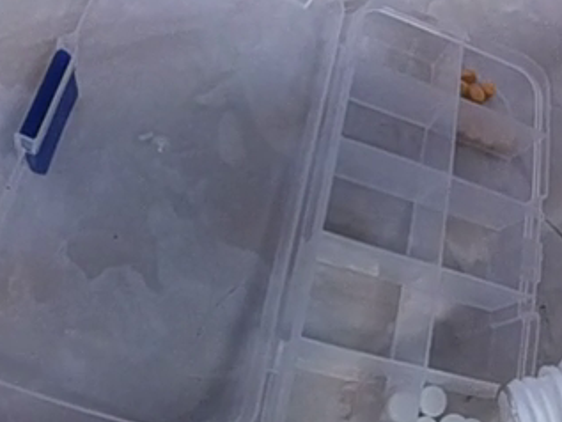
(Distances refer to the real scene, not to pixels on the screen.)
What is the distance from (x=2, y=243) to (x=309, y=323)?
7.8 centimetres

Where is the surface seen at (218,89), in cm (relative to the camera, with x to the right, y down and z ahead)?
(-1.7, -3.3, 16.9)

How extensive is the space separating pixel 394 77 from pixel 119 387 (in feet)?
0.392

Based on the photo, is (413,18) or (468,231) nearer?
(468,231)

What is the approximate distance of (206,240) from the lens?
0.155 metres

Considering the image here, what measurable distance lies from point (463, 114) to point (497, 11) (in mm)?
52

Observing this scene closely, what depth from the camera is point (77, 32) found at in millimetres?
163

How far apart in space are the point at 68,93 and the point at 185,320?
0.063 metres

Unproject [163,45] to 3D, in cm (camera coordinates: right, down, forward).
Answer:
(-3.3, -4.6, 16.9)

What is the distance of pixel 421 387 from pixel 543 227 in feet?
0.222

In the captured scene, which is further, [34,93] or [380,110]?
[380,110]

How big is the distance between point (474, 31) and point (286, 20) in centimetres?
6.9

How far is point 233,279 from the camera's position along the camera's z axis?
0.503 feet

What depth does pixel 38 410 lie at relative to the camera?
0.131 m

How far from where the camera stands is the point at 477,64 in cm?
19.9

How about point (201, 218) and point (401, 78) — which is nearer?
point (201, 218)

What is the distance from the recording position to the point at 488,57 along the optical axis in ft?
0.663

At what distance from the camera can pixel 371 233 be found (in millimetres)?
168

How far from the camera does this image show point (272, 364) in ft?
0.490

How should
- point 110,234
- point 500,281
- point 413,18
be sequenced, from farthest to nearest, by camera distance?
point 413,18 > point 500,281 > point 110,234

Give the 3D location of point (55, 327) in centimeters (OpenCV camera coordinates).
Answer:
(-5.3, 2.7, 13.8)

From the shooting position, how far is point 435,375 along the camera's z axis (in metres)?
0.160

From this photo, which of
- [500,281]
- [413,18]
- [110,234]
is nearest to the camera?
[110,234]
